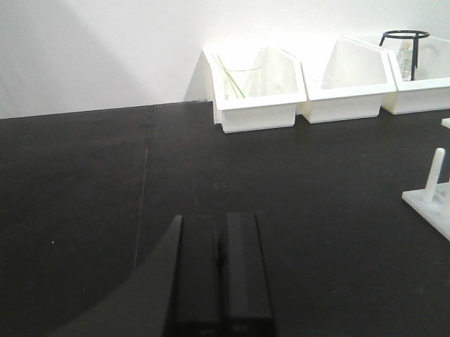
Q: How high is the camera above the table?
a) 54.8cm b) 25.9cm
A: b
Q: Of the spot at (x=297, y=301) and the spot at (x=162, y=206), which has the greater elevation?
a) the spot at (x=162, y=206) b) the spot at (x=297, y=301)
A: b
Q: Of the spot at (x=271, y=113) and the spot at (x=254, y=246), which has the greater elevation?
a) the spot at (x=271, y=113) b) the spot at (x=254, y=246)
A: b
